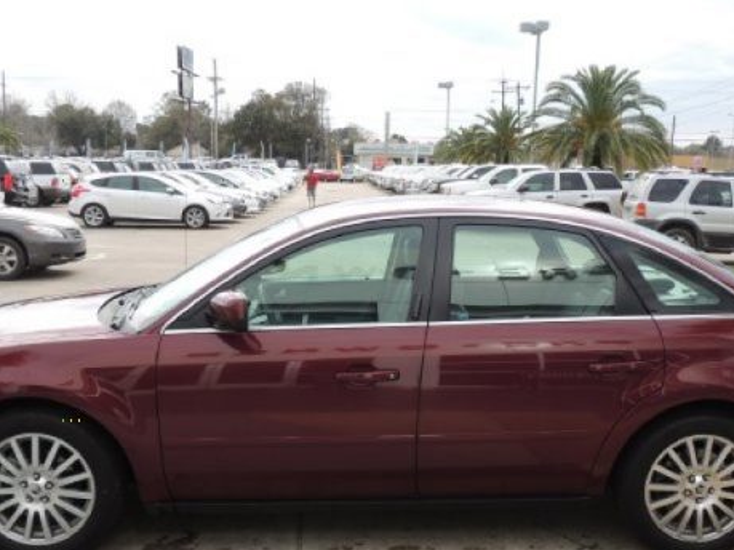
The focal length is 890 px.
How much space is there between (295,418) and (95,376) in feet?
2.88

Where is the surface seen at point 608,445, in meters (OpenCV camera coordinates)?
(1.08, 0.76, 3.93)

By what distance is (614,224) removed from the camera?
4.28m

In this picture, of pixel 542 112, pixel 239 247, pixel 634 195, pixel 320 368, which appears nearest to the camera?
pixel 320 368

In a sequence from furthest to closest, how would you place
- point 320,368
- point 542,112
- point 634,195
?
1. point 542,112
2. point 634,195
3. point 320,368

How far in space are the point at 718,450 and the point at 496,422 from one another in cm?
104

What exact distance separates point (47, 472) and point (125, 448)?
379 millimetres

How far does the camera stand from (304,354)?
3838 mm

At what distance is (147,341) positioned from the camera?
153 inches

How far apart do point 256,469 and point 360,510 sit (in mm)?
673

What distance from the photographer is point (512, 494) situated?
4032mm

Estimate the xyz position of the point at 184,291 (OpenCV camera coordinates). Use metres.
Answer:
(-0.85, 0.08, 4.17)

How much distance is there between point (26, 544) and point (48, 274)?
11.0 m

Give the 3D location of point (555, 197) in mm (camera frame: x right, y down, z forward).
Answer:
(4569, -1861, 21694)

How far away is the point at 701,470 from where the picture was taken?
3.98 meters

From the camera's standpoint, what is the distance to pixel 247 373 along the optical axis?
3832 millimetres

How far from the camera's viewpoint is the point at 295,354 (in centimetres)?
384

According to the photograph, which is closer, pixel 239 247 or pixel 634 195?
pixel 239 247

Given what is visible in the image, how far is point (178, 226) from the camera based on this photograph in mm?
25967

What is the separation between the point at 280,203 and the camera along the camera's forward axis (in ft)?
148

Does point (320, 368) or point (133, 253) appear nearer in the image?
point (320, 368)

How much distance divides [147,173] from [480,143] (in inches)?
1338
